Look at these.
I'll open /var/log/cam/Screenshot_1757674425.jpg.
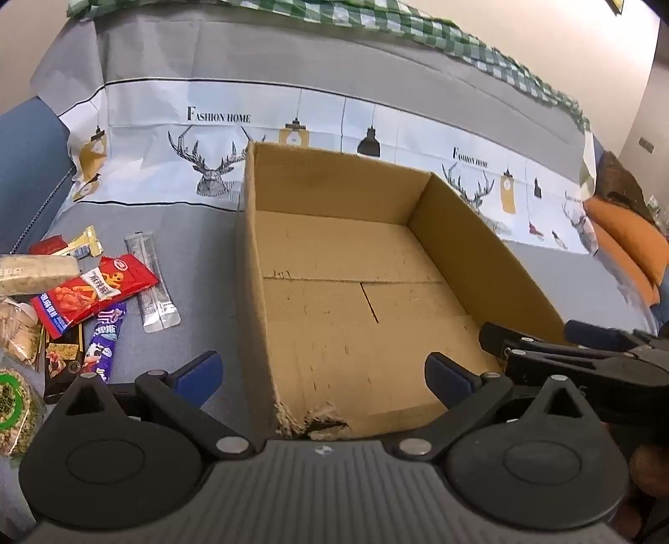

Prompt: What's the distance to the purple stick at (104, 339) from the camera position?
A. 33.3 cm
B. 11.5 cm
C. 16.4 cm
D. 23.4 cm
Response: D. 23.4 cm

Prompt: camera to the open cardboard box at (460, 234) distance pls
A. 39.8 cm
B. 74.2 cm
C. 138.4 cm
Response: A. 39.8 cm

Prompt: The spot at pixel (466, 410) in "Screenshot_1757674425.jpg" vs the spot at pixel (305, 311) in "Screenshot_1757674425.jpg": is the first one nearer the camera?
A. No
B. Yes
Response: B. Yes

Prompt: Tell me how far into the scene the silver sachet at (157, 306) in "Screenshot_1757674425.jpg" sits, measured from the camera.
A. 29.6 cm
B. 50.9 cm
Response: A. 29.6 cm

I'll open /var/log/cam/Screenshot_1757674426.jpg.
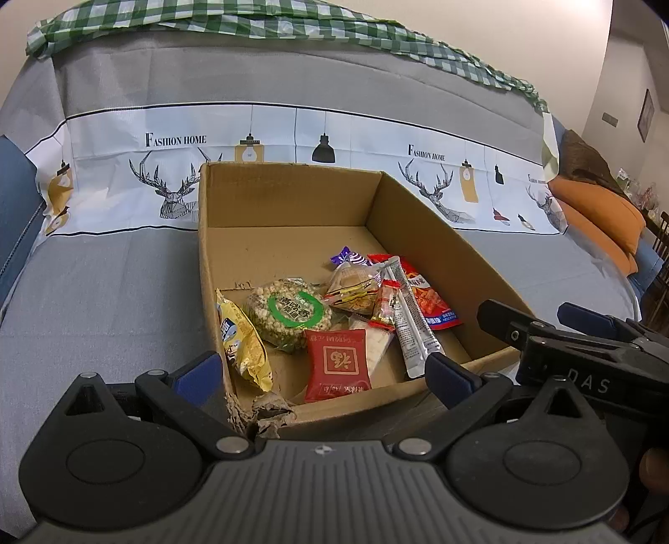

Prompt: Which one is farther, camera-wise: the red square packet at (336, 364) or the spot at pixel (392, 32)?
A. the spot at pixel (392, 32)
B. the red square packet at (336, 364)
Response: A. the spot at pixel (392, 32)

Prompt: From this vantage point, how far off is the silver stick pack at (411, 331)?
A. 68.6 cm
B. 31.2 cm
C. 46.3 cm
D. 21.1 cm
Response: B. 31.2 cm

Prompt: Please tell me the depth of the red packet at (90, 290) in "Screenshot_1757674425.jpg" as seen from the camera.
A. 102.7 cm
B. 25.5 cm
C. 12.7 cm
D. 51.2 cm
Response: B. 25.5 cm

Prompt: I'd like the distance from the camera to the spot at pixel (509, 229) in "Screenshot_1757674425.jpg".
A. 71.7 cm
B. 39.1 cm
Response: A. 71.7 cm

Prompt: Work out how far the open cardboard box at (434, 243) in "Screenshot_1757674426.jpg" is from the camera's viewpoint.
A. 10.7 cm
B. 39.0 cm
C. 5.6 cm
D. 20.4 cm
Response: B. 39.0 cm

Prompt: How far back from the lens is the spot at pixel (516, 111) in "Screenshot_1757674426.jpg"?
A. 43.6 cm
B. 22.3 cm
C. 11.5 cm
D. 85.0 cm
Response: D. 85.0 cm

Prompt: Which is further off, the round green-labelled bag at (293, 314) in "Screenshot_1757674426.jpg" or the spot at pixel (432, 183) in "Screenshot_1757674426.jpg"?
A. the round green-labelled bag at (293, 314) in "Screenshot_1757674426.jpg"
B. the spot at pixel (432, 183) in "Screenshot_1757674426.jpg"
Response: B. the spot at pixel (432, 183) in "Screenshot_1757674426.jpg"

